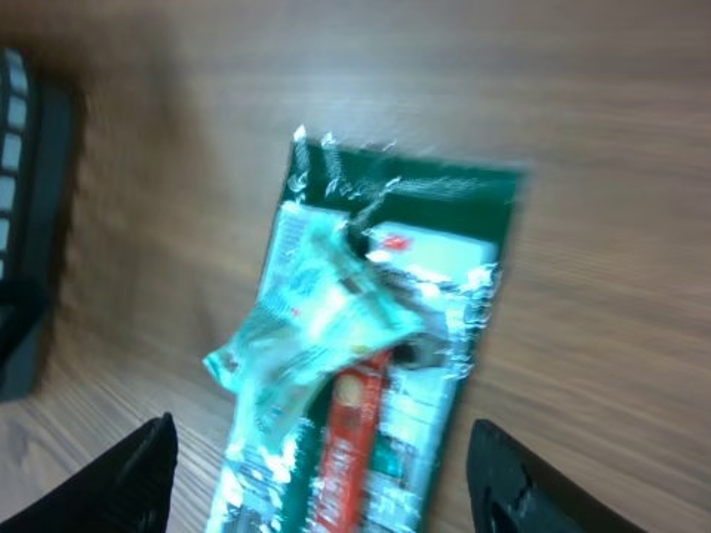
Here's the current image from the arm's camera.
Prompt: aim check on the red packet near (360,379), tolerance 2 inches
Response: Nope.

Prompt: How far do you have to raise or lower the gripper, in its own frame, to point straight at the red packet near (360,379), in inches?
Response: 3.6 inches down.

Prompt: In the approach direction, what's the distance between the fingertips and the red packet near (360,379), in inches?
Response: About 5.4 inches.

